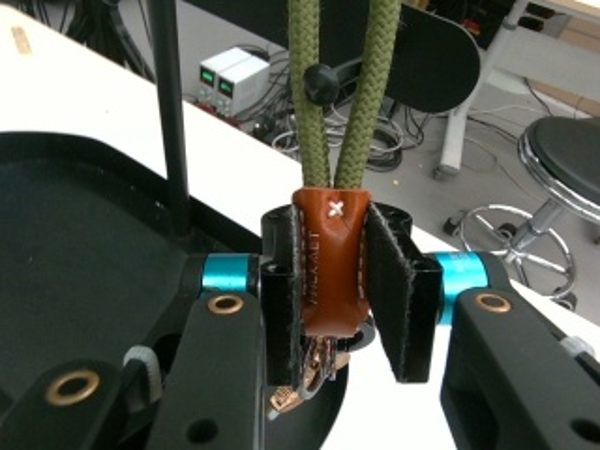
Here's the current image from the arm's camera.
The surface at (209, 94) lies at roughly 138 cm from the camera.
Between the surface at (464, 347) and the surface at (544, 147), the greater distance from the camera belongs to the surface at (544, 147).
The photo places the surface at (535, 205) at a depth of 148 cm.
From the surface at (544, 147) to the surface at (535, 205) it is 70 cm.
